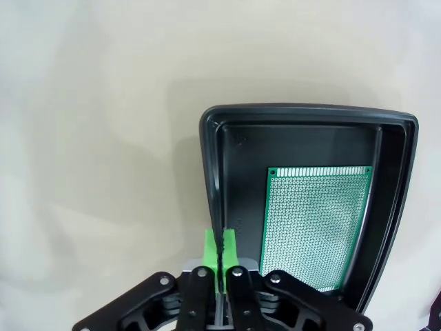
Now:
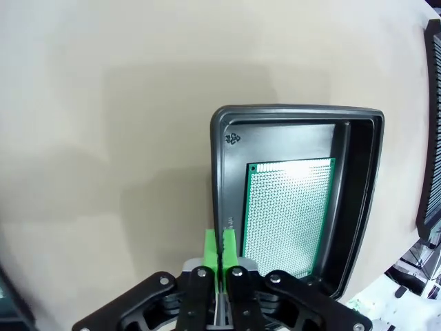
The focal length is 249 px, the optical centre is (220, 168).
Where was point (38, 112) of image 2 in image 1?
out of view
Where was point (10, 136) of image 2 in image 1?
out of view
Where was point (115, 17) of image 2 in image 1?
out of view
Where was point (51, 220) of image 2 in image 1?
out of view
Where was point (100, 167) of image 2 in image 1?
out of view
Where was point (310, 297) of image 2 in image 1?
on the gripper
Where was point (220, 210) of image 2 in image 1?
moved
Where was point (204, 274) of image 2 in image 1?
on the gripper
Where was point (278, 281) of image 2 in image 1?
on the gripper
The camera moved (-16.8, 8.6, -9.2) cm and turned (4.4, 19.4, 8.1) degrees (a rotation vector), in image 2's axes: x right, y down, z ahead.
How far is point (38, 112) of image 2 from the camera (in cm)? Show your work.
Match in image 1: out of view, so can't triangulate
Depth by eye ≈ 13.6 cm
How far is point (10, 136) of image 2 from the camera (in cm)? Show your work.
Match in image 1: out of view, so can't triangulate
Depth by eye ≈ 12.9 cm
